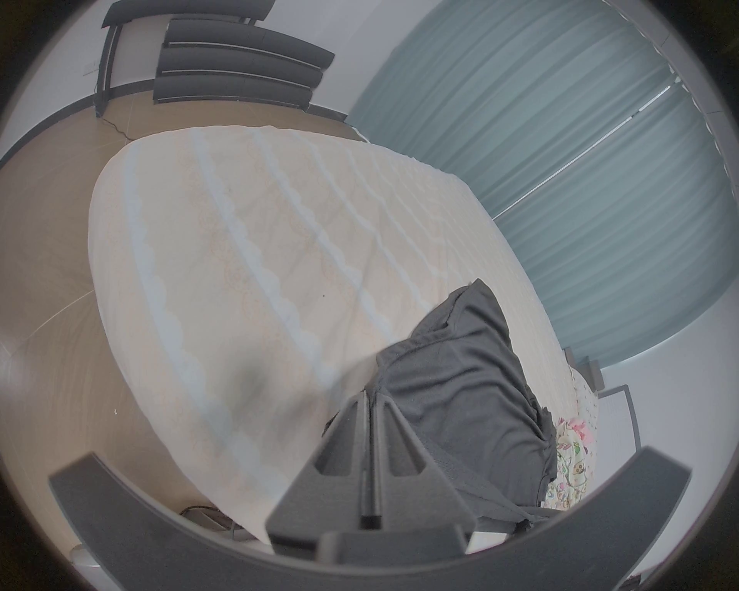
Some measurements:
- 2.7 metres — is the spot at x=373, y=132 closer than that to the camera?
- yes
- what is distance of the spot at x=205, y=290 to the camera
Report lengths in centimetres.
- 11.4 centimetres
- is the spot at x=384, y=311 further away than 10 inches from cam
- no
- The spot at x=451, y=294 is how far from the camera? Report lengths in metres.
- 0.285 metres
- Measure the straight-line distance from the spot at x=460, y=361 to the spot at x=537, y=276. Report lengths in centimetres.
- 161.4 centimetres
